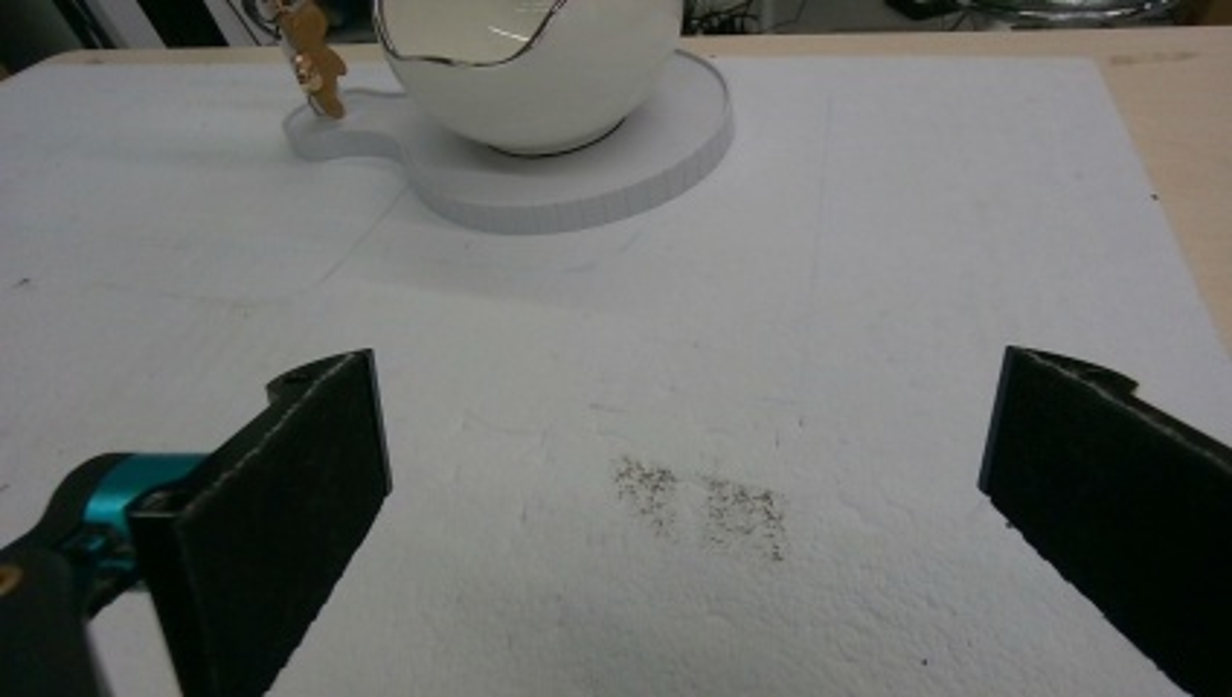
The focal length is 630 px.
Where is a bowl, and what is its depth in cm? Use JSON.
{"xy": [527, 71], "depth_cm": 23.9}
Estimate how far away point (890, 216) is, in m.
0.25
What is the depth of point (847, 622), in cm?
15.2
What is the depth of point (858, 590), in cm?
15.7
